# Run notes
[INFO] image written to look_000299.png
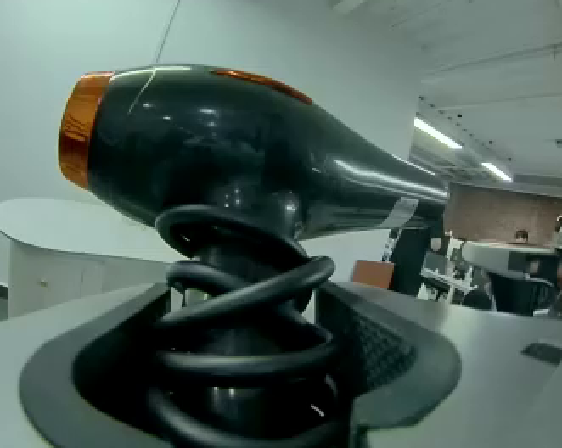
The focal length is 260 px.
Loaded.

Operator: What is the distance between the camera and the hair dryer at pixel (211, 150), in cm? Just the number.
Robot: 9.5
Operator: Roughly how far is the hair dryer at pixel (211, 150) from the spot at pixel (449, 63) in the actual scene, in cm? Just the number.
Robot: 275.6
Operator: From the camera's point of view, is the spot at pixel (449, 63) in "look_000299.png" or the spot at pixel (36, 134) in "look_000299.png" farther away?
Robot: spot at pixel (449, 63) in "look_000299.png"
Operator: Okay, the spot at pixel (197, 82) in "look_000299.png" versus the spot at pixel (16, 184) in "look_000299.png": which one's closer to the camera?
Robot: spot at pixel (197, 82) in "look_000299.png"
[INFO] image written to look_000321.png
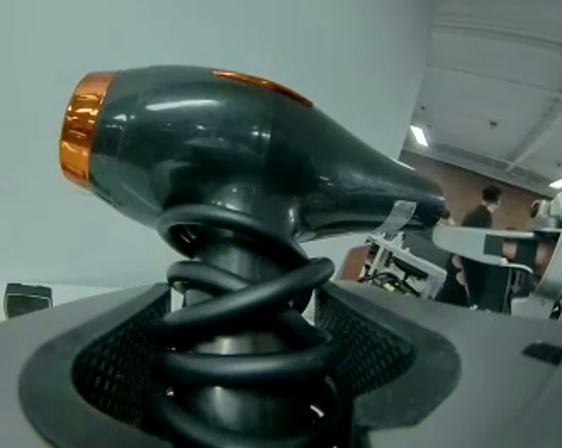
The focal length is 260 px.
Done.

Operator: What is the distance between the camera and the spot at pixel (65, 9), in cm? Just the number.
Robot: 17.3
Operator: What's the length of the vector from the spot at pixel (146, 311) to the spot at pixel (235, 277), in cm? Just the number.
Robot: 3.5
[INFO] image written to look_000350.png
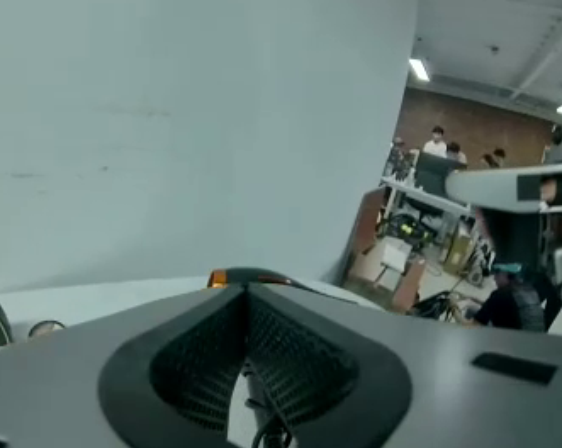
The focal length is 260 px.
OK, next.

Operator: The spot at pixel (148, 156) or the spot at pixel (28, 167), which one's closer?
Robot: spot at pixel (28, 167)
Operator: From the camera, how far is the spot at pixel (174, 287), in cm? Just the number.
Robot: 41.5
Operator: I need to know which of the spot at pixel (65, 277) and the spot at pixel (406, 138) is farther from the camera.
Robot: spot at pixel (406, 138)
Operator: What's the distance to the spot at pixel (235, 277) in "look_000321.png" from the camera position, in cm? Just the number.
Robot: 9.9
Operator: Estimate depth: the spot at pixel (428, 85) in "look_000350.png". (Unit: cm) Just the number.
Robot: 412.6
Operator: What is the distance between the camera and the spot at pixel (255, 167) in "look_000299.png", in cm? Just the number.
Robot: 10.2
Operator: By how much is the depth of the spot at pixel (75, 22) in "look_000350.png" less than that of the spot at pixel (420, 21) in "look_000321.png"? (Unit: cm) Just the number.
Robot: 91.8
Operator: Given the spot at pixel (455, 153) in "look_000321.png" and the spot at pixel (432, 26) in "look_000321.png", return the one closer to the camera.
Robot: spot at pixel (432, 26) in "look_000321.png"
